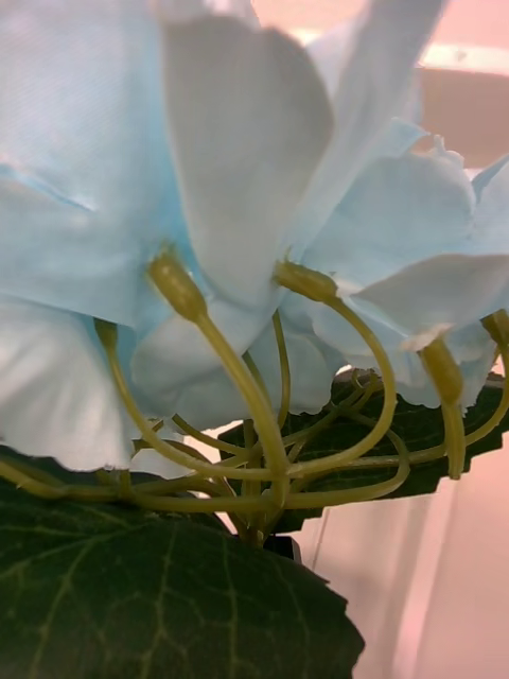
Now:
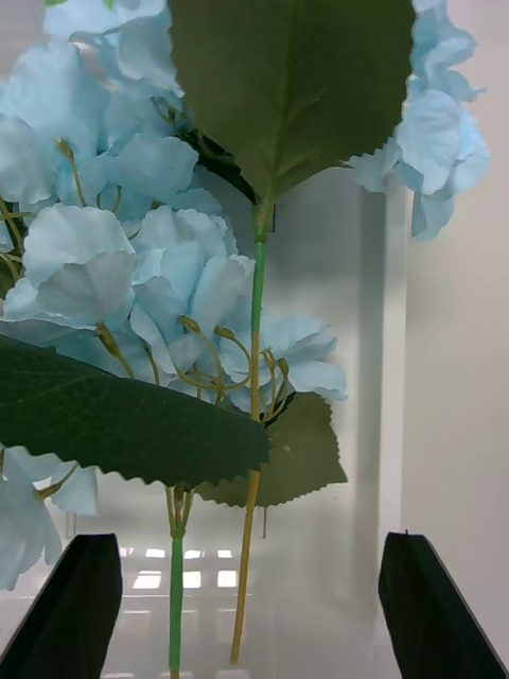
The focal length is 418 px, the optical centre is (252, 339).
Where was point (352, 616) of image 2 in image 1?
out of view
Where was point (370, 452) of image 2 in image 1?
[415, 537]
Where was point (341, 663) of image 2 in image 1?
out of view
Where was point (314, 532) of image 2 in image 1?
[353, 590]
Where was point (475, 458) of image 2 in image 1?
out of view
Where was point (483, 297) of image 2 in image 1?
out of view
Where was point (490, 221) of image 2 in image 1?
out of view
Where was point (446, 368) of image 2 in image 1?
out of view
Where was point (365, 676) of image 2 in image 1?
out of view
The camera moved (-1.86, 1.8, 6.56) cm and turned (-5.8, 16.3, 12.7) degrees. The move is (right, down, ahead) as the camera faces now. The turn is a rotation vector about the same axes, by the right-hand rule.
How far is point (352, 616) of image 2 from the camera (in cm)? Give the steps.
In image 1: out of view, so can't triangulate
Estimated depth ≈ 23.7 cm
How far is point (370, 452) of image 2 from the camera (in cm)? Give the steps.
In image 1: (415, 537)
Lens distortion: small
With the camera's turn undone = (415, 537) rotated by (5.8, -16.3, -12.7) degrees = (316, 452)
Disparity in x = 316 − 370 = -54 px
Pixels from centre = 316 − 252 = 64 px
Depth = (focal length × move right − pixels from centre × move ahead) ÷ disparity = (418 × (-1.86) − 64 × 6.56) ÷ (-54) = (-777.48 − 419.84) ÷ (-54) = -1197.32 ÷ (-54) = 22.2 cm
